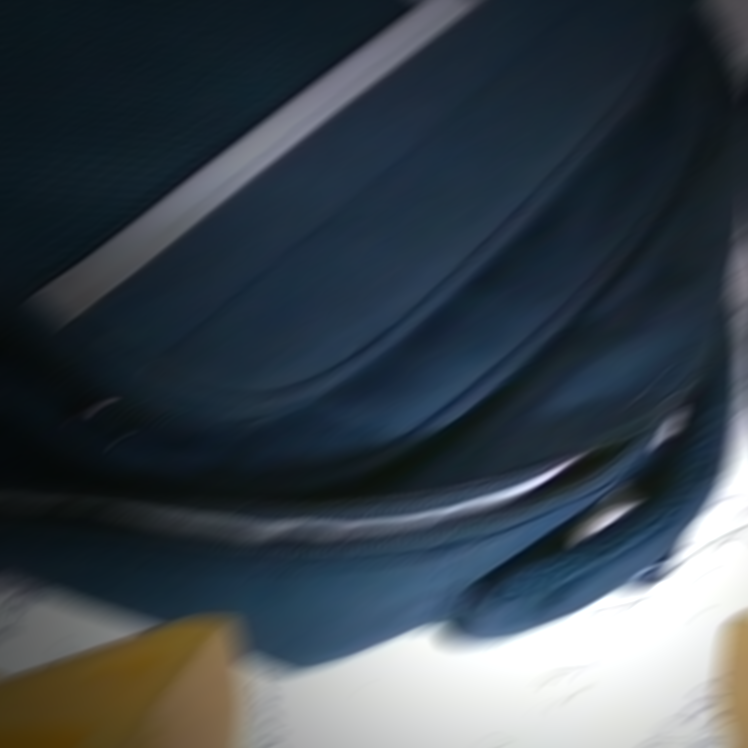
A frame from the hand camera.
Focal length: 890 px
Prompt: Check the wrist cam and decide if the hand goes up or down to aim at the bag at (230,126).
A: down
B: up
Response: B

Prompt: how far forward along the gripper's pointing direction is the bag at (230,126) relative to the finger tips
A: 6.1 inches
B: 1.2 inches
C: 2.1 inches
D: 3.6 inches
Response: A

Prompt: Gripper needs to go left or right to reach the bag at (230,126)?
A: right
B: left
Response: B

